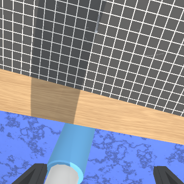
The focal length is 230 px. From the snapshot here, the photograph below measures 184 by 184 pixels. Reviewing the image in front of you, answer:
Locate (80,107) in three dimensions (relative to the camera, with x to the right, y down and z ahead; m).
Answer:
(-0.021, 0.031, 0.448)

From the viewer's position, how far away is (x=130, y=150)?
62.55 inches

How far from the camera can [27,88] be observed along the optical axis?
0.446 m

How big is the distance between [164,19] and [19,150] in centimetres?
168.1

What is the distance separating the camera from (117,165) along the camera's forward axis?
1.685 metres

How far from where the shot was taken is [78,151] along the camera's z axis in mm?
537

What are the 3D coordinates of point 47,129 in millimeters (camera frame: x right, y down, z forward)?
(-314, 268, 1623)

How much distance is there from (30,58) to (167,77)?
0.241 metres

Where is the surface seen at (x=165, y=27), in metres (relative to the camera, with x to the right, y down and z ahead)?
(0.112, -0.098, 0.342)

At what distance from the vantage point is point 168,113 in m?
0.421

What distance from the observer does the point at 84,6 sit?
0.348 m

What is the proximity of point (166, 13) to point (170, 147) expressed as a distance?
1.351 meters

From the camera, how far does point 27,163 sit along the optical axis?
1842 millimetres

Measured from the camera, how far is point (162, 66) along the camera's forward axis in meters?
0.374

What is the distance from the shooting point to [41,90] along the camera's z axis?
0.444 meters

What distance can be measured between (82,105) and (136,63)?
136 mm
